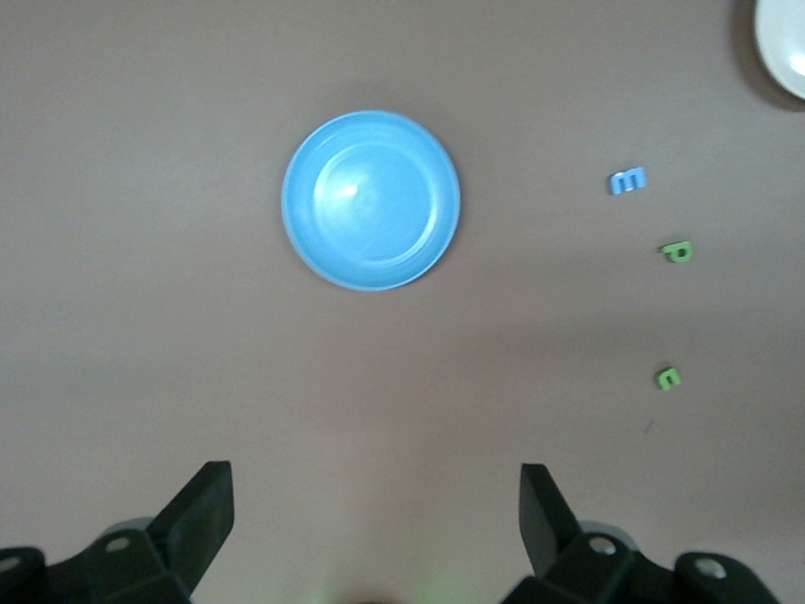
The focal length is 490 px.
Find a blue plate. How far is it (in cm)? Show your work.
Pixel: (370, 188)
Edges: (371, 111), (371, 290)
Apparent size = 290 − 111 = 179 px
Physical size ≈ 20.0 cm
Depth = focal length × physical size ÷ apparent size = 490 × 20.0 ÷ 179 = 54.7 cm
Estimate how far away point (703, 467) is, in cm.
64.0
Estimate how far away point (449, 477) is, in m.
0.644
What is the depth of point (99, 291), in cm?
59.7
